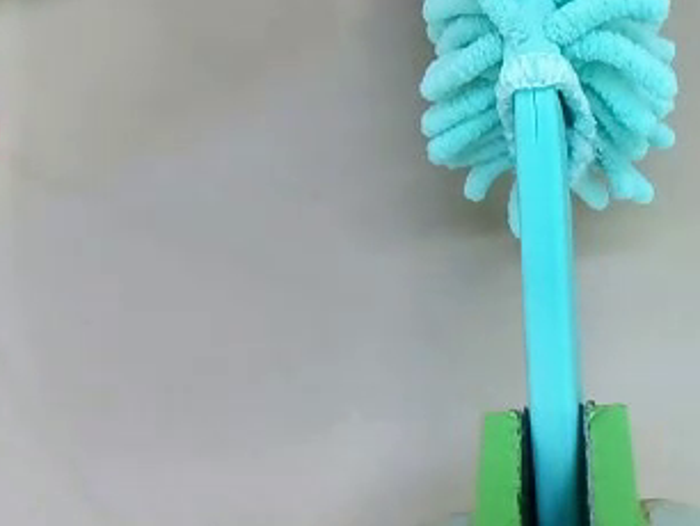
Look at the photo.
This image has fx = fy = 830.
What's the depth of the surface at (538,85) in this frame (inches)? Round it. 6 in.
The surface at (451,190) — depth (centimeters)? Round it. 28 cm.
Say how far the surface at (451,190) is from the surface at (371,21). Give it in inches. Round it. 3 in.
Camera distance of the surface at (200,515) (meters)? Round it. 0.26 m.
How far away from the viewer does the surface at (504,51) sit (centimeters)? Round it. 17 cm.
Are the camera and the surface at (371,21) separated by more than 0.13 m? Yep.
